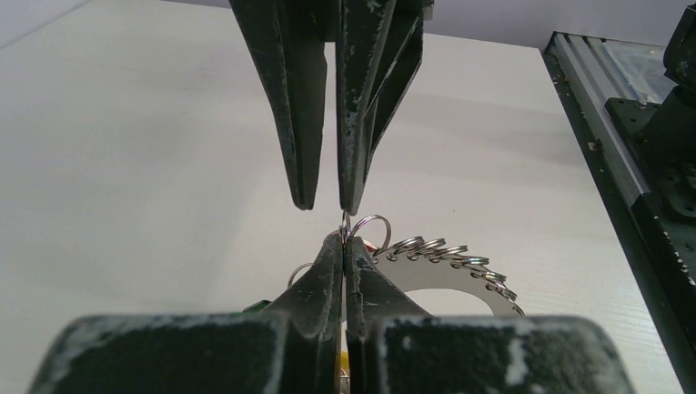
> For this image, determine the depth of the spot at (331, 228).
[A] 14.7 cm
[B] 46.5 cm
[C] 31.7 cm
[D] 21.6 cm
[C] 31.7 cm
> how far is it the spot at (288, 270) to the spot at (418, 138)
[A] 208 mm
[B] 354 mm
[A] 208 mm
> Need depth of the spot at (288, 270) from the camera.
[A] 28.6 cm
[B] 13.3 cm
[A] 28.6 cm
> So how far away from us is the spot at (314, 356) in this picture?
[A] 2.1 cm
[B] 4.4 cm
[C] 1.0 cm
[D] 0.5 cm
[B] 4.4 cm
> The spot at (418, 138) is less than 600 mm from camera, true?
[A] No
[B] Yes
[B] Yes
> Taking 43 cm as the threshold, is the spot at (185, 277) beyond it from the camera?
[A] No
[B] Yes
[A] No
